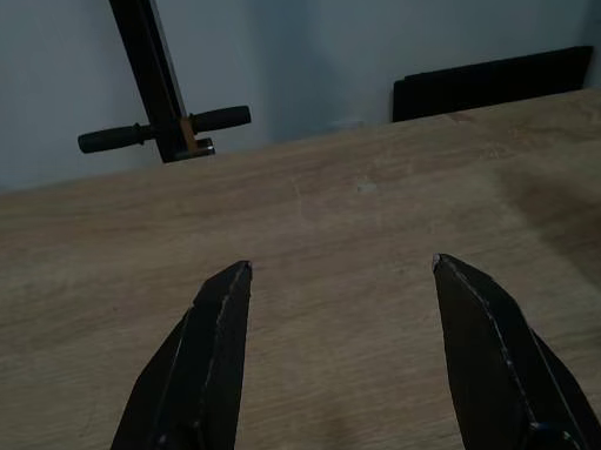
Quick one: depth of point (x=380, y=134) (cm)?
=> 41.3 cm.
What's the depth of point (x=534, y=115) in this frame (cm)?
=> 40.3 cm.
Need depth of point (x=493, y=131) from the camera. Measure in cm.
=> 39.2 cm.
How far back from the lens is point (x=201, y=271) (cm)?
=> 29.7 cm.
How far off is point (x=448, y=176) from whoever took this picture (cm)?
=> 34.6 cm.
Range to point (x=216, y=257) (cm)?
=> 30.6 cm.
